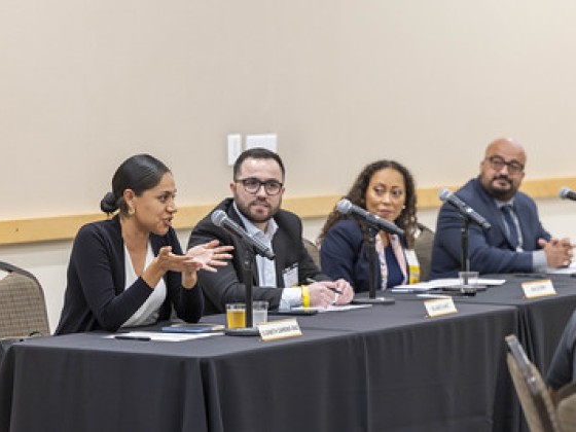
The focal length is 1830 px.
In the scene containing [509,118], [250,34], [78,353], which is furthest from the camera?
[509,118]

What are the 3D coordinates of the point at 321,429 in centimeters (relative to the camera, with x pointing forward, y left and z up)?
(539, -10, -63)

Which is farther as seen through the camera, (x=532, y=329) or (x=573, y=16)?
(x=573, y=16)

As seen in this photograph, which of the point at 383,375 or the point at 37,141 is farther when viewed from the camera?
the point at 37,141

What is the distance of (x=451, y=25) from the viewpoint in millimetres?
10669

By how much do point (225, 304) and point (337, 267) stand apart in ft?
4.66

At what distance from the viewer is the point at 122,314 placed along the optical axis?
18.6 ft

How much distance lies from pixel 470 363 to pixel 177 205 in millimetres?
2787

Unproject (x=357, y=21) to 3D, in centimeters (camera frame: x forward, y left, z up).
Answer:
(990, -38, 105)

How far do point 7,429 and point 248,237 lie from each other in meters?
0.94

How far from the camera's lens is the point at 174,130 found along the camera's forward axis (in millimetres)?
8709

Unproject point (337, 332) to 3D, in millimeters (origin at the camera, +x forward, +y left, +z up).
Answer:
(5583, -152, -356)

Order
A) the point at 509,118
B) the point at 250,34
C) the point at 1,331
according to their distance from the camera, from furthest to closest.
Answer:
the point at 509,118 > the point at 250,34 > the point at 1,331

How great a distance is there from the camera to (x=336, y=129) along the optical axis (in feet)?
32.2

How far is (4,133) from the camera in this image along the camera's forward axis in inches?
307

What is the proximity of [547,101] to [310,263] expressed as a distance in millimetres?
4826

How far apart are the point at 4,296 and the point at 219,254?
1205 millimetres

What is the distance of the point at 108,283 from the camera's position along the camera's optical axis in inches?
229

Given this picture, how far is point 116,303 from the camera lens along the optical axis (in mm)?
5682

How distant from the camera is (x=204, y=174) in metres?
8.92

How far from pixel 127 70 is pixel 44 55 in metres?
0.53

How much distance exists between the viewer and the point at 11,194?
310 inches

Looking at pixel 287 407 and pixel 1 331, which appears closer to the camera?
pixel 287 407
